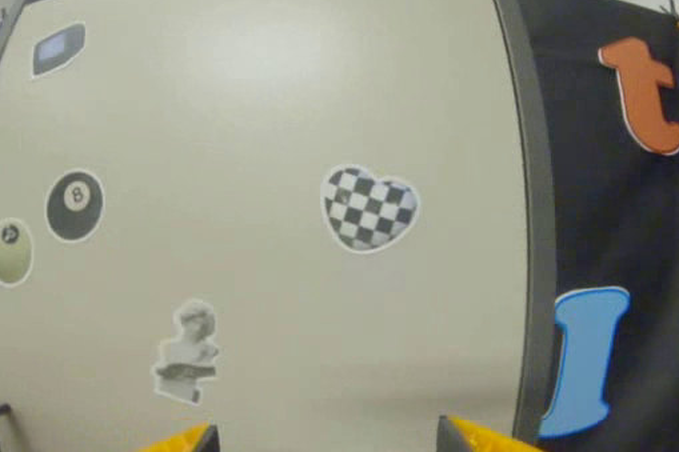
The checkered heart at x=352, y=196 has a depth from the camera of 9 in.
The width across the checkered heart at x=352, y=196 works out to 2 in.
